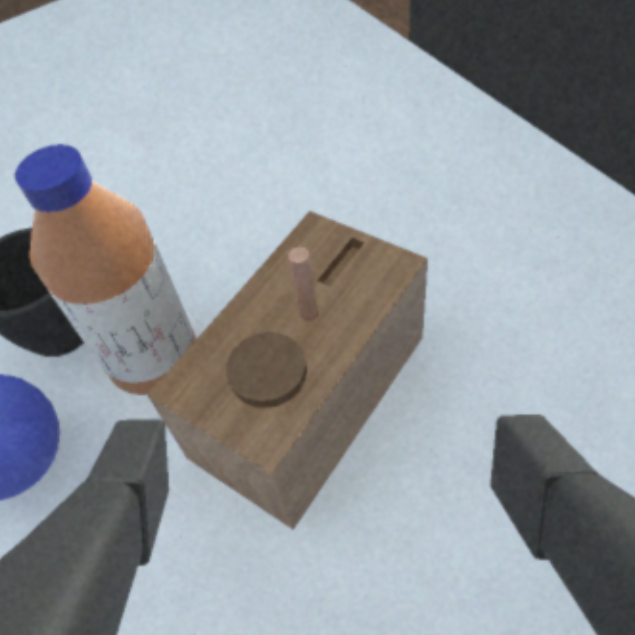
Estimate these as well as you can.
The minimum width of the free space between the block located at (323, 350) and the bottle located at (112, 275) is 4 centimetres.
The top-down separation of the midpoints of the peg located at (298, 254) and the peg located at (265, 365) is 4 centimetres.
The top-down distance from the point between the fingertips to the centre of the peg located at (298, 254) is 14 centimetres.
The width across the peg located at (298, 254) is 1 centimetre.
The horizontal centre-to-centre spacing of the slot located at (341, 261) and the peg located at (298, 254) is 4 centimetres.
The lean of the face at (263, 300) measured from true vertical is 90°.
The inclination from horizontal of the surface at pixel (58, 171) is 1°.
